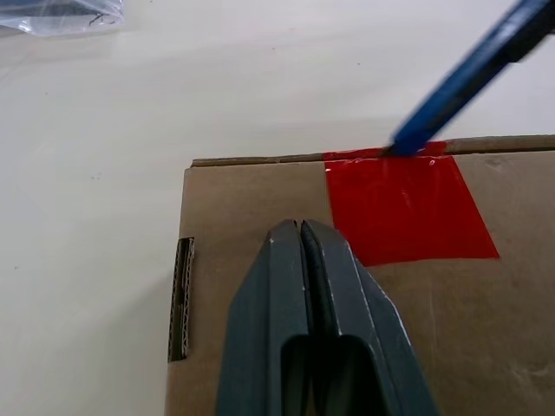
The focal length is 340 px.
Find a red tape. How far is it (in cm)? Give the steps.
Pixel: (399, 209)
Opposite edges: (332, 214), (475, 204)
Apparent size = sqrt((475 - 332)^2 + (214 - 204)^2) = 143 px
Actual size: about 4.7 cm
Distance from the camera = focal length * actual size / apparent size = 340 * 4.7 / 143 = 11.2 cm
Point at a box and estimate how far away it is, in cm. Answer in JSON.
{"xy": [221, 243], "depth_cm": 10.5}
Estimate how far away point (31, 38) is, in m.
0.241
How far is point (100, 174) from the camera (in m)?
0.175
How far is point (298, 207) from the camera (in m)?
0.111
